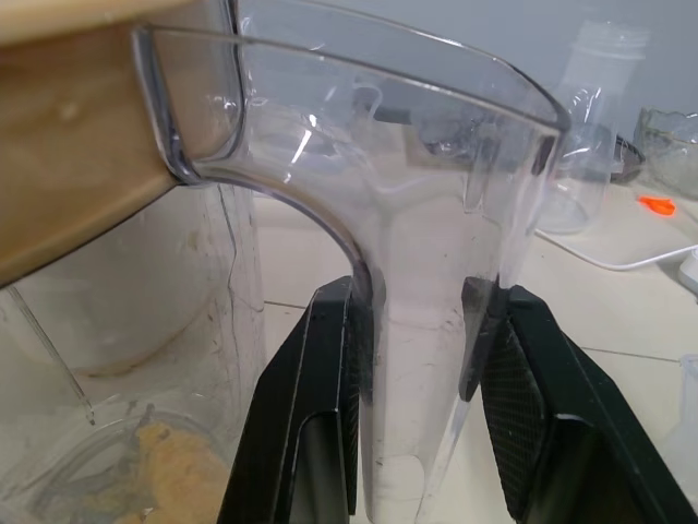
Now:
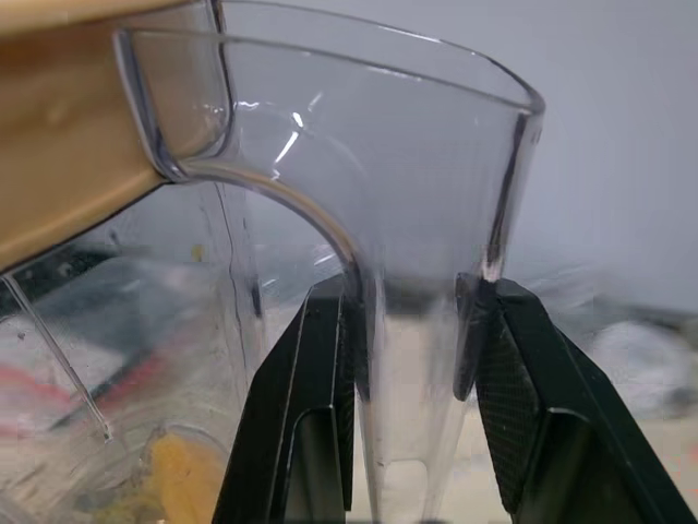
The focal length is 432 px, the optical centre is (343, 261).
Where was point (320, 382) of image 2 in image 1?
on the gripper
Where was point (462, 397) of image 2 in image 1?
on the gripper
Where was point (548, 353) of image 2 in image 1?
on the gripper
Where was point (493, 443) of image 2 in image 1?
on the gripper
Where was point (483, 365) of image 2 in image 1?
on the gripper
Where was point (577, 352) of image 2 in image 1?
on the gripper
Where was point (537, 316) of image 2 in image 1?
on the gripper
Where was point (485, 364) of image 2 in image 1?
on the gripper
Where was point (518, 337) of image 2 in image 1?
on the gripper
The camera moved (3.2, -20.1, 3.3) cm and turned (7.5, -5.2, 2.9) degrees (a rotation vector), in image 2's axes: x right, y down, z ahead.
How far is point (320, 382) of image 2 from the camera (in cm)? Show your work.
Same point in image 1: it moves with the camera, so can't triangulate
Estimated depth ~ 6.4 cm
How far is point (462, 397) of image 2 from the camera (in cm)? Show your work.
Same point in image 1: it moves with the camera, so can't triangulate
Estimated depth ~ 9.2 cm
